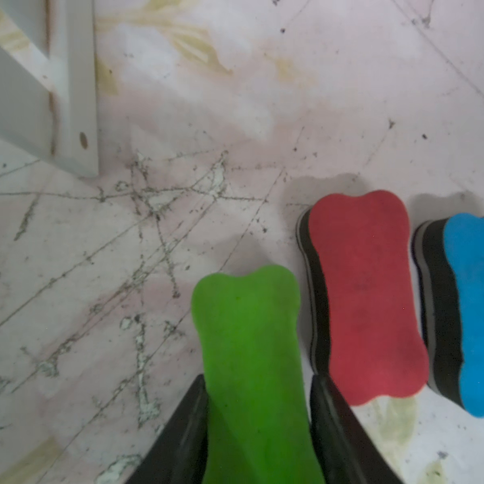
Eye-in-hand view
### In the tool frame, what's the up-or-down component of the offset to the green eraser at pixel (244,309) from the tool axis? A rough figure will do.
Up 27 mm.

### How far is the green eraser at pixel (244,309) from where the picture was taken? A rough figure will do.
90 mm.

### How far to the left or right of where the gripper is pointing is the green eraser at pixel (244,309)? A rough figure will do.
Left 6 mm.

